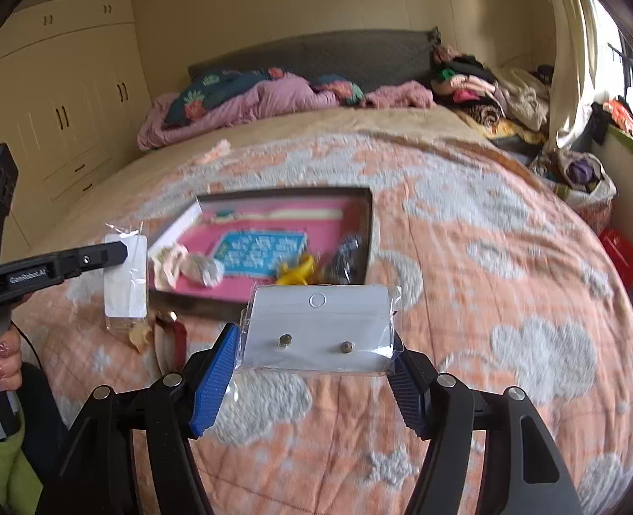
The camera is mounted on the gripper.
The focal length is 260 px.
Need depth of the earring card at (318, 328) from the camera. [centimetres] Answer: 11.0 cm
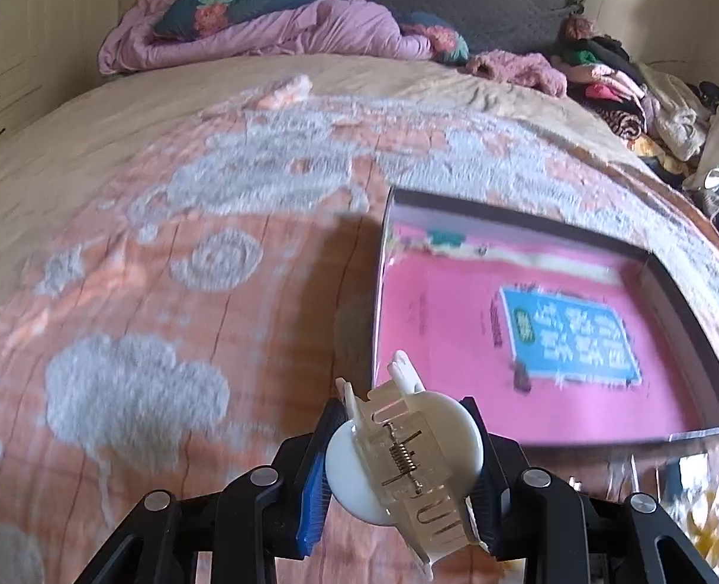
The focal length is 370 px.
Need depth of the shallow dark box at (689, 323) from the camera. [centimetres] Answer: 24.1 cm
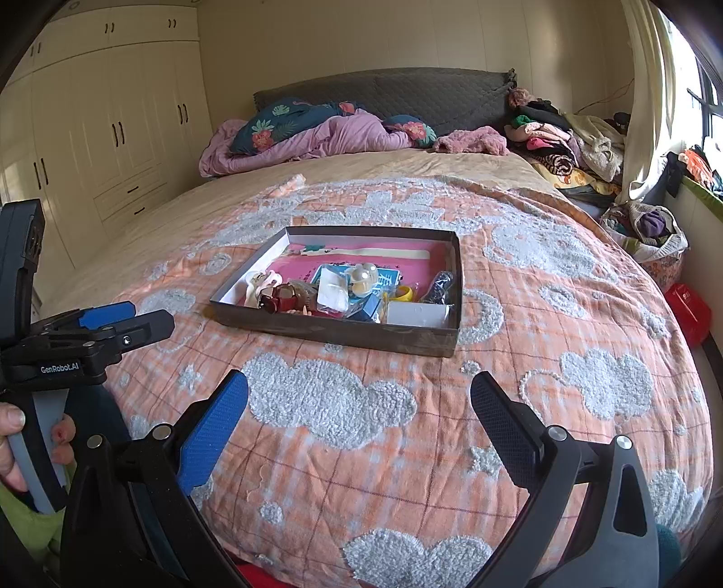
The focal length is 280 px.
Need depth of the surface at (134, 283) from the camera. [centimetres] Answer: 48.9 cm
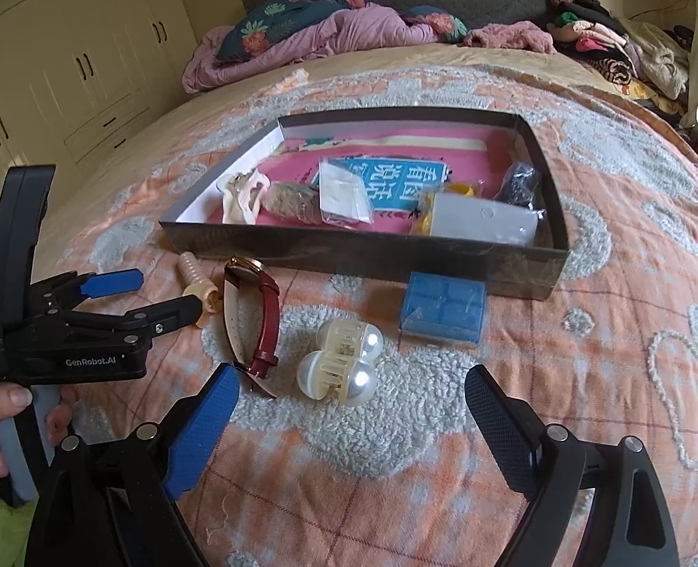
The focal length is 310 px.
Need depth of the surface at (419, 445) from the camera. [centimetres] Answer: 12.7 cm
